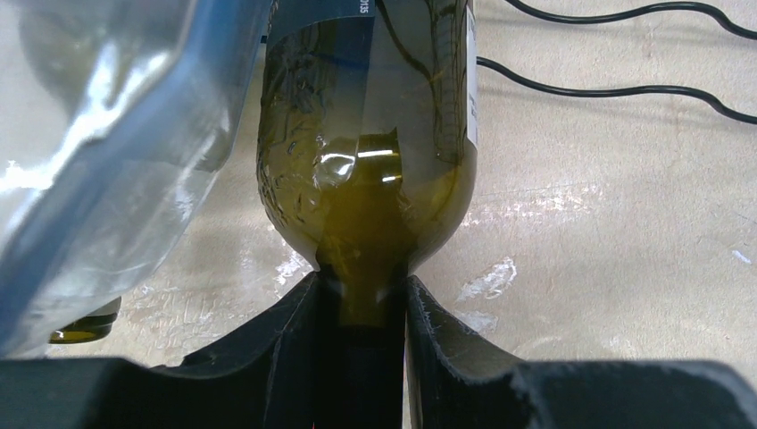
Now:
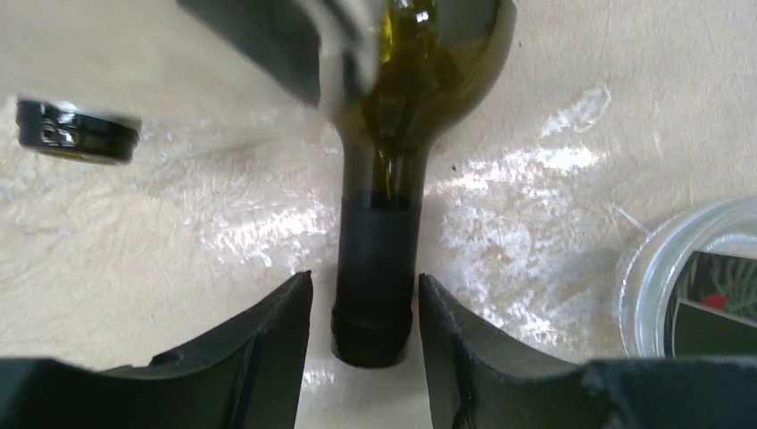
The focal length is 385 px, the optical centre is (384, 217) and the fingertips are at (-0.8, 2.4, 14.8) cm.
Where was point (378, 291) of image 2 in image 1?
out of view
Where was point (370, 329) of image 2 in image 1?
out of view
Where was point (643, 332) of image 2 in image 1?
out of view
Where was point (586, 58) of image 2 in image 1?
[497, 237]
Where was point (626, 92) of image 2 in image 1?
[528, 268]
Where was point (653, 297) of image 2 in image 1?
out of view
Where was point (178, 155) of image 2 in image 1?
[158, 290]
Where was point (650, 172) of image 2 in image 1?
[545, 337]
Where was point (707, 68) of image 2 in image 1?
[595, 254]
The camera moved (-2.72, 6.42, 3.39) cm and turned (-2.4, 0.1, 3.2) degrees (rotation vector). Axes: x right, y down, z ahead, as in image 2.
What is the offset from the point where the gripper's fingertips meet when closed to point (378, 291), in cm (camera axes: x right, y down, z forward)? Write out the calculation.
Same point in image 1: out of view, so can't triangulate
Depth ≈ 13.1 cm
Right of the camera = (x - centre x) × depth / focal length = (378 - 384) × 13.1 / 385 = -0.2 cm
Down from the camera = (y - centre y) × depth / focal length = (291 - 217) × 13.1 / 385 = 2.5 cm
Offset = (right, down, depth) - fingertips = (-0.2, 2.5, 13.1) - (-0.8, 2.4, 14.8) = (0.6, 0.1, -1.7) cm
Would closing now pinch that exact spot? maybe
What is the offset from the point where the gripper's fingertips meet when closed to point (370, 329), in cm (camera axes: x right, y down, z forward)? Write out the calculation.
Same point in image 1: out of view, so can't triangulate
Depth ≈ 13.2 cm
Right of the camera = (x - centre x) × depth / focal length = (370 - 384) × 13.2 / 385 = -0.5 cm
Down from the camera = (y - centre y) × depth / focal length = (329 - 217) × 13.2 / 385 = 3.8 cm
Offset = (right, down, depth) - fingertips = (-0.5, 3.8, 13.2) - (-0.8, 2.4, 14.8) = (0.3, 1.4, -1.6) cm
Would closing now pinch that exact spot? yes
